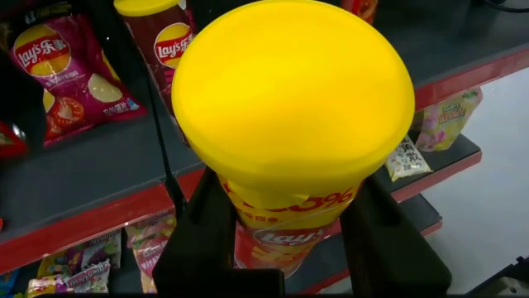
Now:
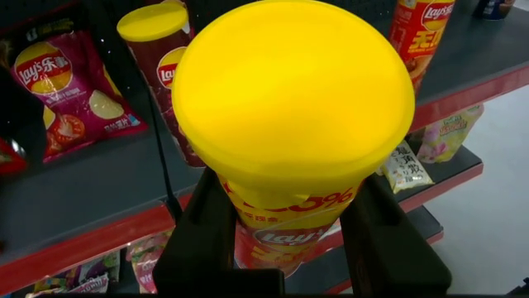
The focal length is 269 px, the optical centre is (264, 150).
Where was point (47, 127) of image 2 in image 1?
[47, 111]
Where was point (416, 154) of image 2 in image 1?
[414, 142]
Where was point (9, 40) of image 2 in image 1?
[7, 23]
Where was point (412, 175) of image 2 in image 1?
[411, 164]
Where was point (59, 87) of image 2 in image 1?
[57, 69]
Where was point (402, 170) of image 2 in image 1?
[400, 159]
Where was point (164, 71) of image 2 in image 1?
[161, 47]
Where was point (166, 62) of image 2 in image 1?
[163, 38]
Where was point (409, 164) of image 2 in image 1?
[408, 152]
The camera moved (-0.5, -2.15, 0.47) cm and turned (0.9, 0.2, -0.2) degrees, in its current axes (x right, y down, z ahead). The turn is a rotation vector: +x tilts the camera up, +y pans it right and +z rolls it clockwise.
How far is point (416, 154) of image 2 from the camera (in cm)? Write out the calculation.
In image 1: (414, 142)
Lens distortion: small
Without the rotation = (414, 142) rotated by (-0.9, -0.2, 0.2) degrees = (413, 147)
Shift in y = 147 - 154 = -7 px, too small to triangulate
Depth ≈ 87.2 cm
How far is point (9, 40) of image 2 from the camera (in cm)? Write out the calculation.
In image 1: (7, 23)
Lens distortion: small
Without the rotation = (7, 23) rotated by (-0.9, -0.2, 0.2) degrees = (8, 27)
Shift in y = 27 - 40 = -13 px
Pixels from centre = 27 - 150 = -123 px
Depth = (focal length · move down - pixels from centre · move ahead) / shift = (269 · (-2.15) - (-123) · 0.47) / (-13) = (-578.35 - (-57.81)) / (-13) = -520.54 / (-13) = 40.0 cm
